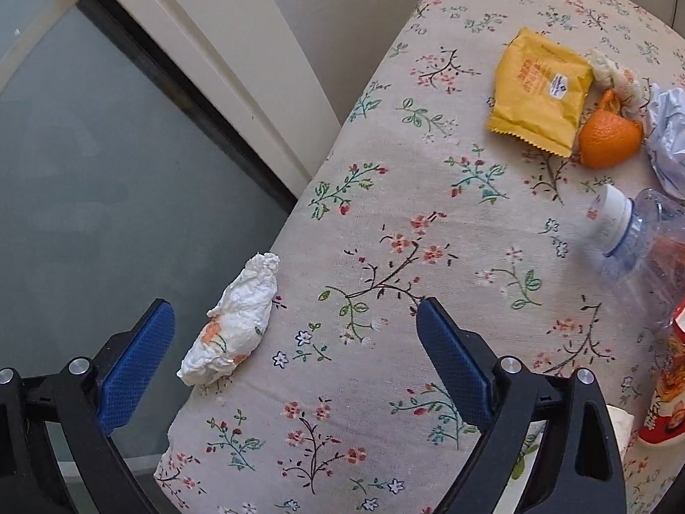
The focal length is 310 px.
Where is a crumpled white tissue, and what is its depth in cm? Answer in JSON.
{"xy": [232, 326], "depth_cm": 15.5}
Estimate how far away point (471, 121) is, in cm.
17.0
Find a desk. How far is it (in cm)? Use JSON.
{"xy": [397, 391], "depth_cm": 13.1}
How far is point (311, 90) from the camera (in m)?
0.202
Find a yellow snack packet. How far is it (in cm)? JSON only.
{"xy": [538, 98], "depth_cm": 14.3}
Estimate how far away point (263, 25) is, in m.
0.146
